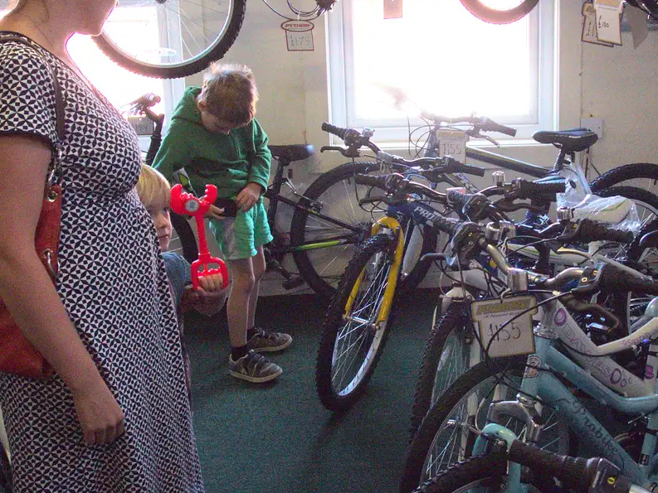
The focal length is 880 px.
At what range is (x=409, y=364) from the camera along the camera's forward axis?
3.40 meters

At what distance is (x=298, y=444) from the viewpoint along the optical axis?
9.48 ft

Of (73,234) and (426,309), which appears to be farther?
(426,309)

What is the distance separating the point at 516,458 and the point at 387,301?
5.41ft

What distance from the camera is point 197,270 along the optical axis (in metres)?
2.12

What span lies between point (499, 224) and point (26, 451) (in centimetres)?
114

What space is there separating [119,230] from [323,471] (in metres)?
1.47

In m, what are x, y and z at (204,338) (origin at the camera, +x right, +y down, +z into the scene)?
(-0.51, 0.38, 3.79)

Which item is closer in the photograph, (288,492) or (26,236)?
(26,236)

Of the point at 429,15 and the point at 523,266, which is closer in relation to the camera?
the point at 523,266

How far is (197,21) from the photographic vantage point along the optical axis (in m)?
3.90

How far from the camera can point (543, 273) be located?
212cm

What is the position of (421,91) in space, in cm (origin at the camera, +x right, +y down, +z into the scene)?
(45, -75, 419)

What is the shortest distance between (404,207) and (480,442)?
0.78 metres

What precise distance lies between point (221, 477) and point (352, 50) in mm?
2171

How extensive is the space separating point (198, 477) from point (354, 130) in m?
1.76

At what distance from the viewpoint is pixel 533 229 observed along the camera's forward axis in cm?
234

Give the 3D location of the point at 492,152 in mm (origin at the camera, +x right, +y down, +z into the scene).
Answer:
(751, -435, 3955)

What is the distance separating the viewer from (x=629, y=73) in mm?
3841

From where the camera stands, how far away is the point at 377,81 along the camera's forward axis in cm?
399

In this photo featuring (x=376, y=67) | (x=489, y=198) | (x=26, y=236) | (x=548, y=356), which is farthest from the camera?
(x=376, y=67)

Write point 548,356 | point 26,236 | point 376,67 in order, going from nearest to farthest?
point 26,236
point 548,356
point 376,67

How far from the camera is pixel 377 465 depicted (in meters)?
2.72
